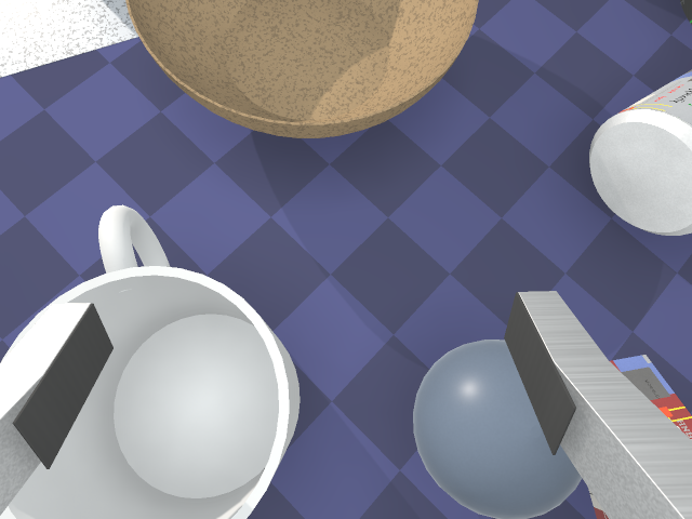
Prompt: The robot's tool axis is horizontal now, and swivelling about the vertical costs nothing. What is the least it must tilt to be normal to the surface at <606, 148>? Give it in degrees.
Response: Approximately 0 degrees.

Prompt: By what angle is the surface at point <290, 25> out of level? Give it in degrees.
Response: Approximately 0 degrees.

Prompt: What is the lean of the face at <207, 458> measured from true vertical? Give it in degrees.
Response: Approximately 90 degrees.

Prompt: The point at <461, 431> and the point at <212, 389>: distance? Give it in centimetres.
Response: Approximately 11 cm.

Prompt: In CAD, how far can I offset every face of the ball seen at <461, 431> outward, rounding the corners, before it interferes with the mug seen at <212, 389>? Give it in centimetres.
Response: Approximately 5 cm.

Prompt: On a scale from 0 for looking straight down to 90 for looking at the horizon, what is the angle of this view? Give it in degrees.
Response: Approximately 16 degrees.

